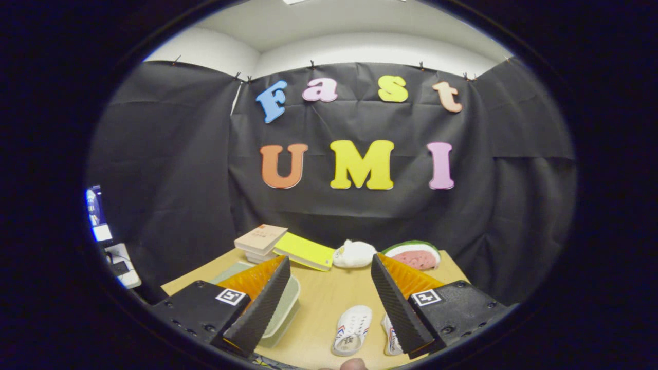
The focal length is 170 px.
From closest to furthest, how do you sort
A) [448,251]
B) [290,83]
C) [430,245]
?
[430,245]
[448,251]
[290,83]

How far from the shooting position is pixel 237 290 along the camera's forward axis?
0.073 m

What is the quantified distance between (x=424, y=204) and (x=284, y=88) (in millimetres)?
1271

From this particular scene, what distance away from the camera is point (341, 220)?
3.015 ft

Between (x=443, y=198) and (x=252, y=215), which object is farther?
(x=252, y=215)

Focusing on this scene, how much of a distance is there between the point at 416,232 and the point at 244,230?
3.865 ft

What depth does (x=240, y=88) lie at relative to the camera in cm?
102.1

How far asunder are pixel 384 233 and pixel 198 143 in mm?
1382

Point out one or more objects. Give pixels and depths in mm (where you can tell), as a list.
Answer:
- watermelon-slice toy (414, 255): 575 mm
- pale green storage box (285, 308)
- flat yellow book (304, 251): 651 mm
- lit screen (96, 213)
- white shoe (352, 330)
- pale wooden table (329, 303): 409 mm

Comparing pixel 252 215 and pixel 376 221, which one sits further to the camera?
pixel 252 215

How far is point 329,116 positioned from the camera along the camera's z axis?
0.883m

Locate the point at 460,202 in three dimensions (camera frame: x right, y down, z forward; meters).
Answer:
(0.756, 0.095, 0.772)

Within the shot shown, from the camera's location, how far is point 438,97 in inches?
28.94

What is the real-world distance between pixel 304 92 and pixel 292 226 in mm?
1001

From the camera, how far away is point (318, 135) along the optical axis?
3.006 feet

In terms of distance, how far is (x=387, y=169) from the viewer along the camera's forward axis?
0.854 m

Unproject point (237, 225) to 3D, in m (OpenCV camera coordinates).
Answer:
(-0.744, 0.328, 1.092)

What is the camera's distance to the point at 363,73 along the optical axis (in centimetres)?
80.9
